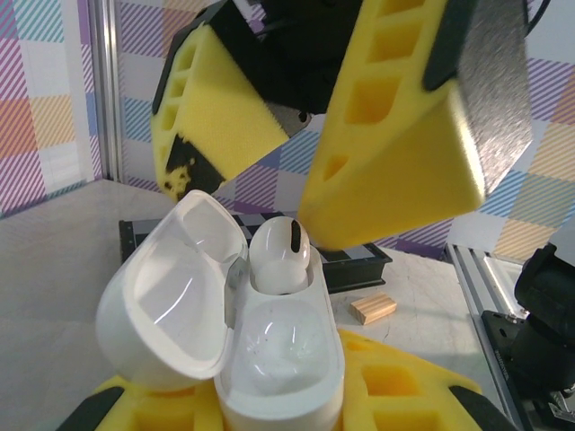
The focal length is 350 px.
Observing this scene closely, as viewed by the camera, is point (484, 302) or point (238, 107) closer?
point (238, 107)

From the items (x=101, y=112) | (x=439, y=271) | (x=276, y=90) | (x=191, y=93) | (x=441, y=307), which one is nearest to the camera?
(x=191, y=93)

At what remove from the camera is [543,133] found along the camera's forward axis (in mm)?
575

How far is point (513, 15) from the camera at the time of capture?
0.214 feet

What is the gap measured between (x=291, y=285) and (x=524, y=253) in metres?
0.74

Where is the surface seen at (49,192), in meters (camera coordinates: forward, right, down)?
(0.661, -0.440, -0.046)

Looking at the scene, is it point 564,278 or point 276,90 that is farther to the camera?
point 564,278

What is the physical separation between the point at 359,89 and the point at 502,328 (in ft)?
1.64

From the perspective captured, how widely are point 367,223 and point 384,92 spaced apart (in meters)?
0.03

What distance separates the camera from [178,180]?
0.398 feet

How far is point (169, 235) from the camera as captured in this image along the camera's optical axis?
0.07 meters

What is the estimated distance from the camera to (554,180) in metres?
0.60

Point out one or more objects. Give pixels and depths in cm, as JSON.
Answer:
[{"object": "lid", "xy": [170, 304], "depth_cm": 5.9}, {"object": "white charging case", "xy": [283, 359], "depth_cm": 6.2}]

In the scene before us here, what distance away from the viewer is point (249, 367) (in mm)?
60

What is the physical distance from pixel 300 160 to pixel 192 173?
23.09 inches

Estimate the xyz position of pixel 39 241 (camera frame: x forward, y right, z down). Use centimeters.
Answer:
(50.1, -34.9, 3.6)

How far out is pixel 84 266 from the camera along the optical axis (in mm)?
465

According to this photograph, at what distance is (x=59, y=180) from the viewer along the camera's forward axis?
0.68 metres
